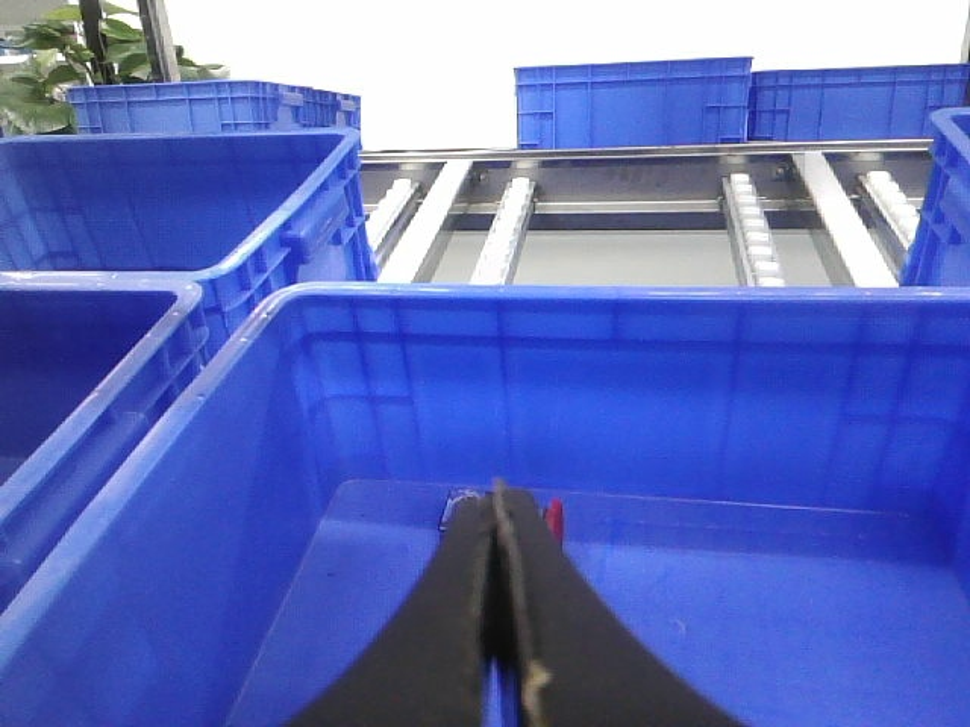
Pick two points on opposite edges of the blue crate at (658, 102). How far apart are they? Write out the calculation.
True size ~ 41.6 cm
Edges: (519, 109), (747, 99)
Size in pixels = sqrt((747 - 519)**2 + (109 - 99)**2) = 228 px
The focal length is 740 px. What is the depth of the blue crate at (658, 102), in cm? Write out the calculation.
Distance = focal length * true size / size in pixels = 740 * 41.6 / 228 = 135.0 cm
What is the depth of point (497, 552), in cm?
9.4
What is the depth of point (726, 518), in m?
0.491
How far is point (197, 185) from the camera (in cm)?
80.9
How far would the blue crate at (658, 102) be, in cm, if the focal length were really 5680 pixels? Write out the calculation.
Distance = focal length * true size / size in pixels = 5680 * 41.6 / 228 = 1036.4 cm
